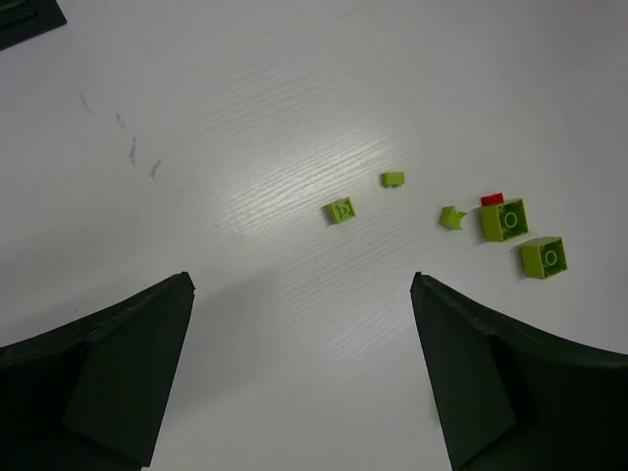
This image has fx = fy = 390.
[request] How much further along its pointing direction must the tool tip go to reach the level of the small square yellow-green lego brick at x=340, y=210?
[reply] ~11.9 cm
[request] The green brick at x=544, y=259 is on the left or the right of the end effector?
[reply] Right
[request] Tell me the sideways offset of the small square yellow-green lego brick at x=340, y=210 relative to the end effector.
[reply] Right by 2.5 cm
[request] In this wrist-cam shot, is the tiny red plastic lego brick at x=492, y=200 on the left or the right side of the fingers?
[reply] Right
